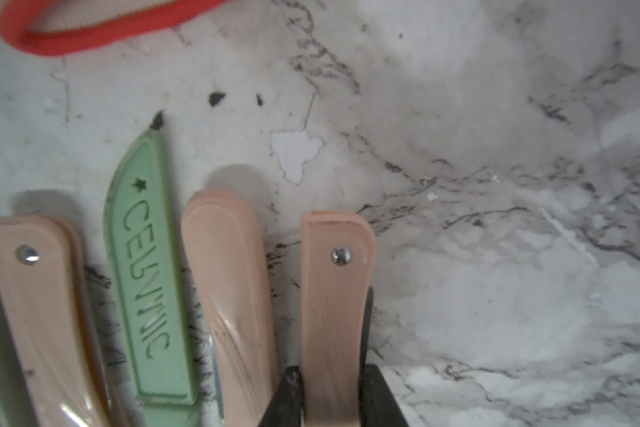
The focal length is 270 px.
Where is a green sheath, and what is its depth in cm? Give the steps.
Pixel: (139, 228)
Endpoints: (116, 300), (181, 292)
Span in pixels = √((181 − 116)² + (300 − 292)²) = 65 px
Physical span ≈ 2.0 cm
Depth = focal length × physical span / span in pixels = 270 × 2.0 / 65 = 8.3 cm
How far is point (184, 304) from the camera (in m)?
0.090
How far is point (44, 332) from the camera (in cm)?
8.2
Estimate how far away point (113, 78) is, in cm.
7.6
